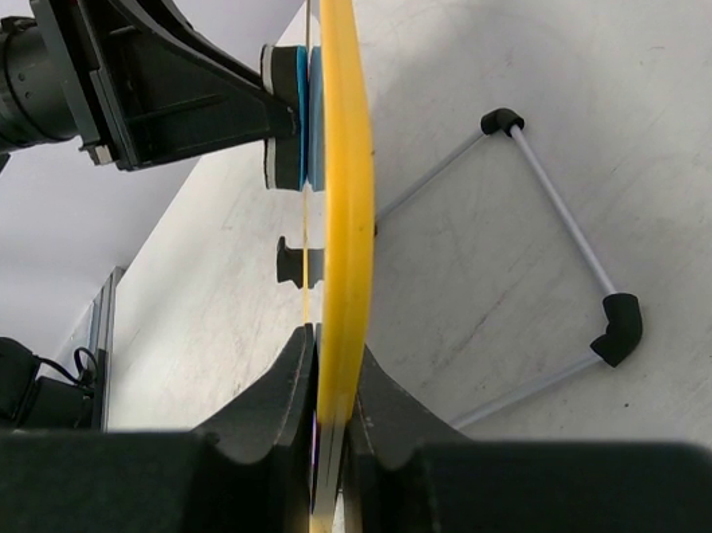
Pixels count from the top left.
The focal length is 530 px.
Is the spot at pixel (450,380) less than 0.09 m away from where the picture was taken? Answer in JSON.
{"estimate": false}
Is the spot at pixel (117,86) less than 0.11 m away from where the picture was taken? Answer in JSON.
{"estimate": false}
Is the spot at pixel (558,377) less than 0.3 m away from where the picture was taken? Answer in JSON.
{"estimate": true}
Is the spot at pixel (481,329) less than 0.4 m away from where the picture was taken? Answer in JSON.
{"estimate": true}
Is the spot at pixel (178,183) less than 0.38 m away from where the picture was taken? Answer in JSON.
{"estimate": false}
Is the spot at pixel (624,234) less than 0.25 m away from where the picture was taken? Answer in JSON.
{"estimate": true}
